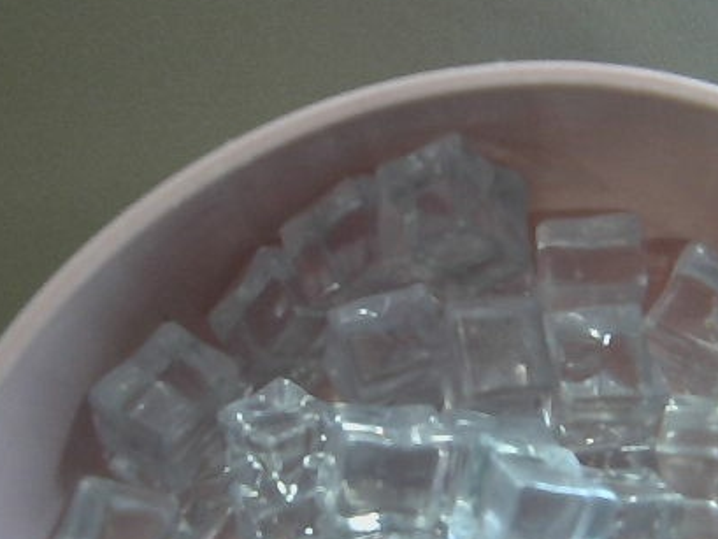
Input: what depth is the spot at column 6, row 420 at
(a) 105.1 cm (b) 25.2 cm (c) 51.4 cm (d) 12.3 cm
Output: d
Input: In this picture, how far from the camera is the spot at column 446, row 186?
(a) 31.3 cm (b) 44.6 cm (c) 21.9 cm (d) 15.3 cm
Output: d
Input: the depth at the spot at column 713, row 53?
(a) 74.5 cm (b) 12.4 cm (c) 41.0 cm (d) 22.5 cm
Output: d
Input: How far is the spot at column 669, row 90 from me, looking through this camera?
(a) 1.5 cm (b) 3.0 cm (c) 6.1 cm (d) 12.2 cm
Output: d
